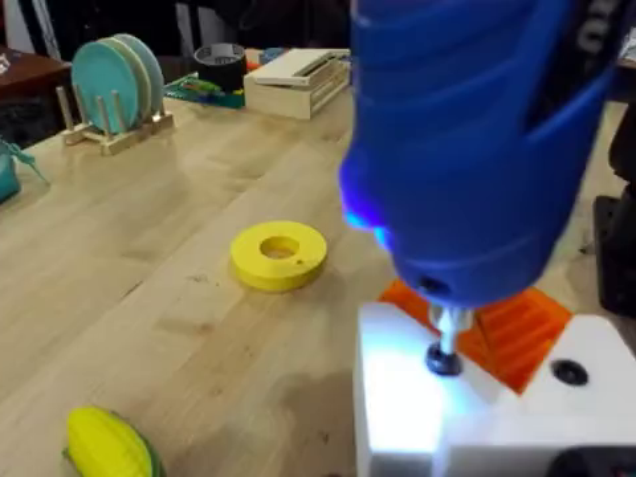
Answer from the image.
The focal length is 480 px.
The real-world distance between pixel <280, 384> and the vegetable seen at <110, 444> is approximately 115 mm.
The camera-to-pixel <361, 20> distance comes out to 97 mm.
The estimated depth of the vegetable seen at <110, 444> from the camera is 276 mm.
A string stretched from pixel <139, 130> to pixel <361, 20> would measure 647 mm.
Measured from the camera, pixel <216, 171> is 615 mm away.
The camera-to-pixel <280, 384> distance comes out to 346 mm.
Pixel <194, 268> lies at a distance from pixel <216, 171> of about 196 mm.
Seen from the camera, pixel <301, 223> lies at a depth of 518 mm.
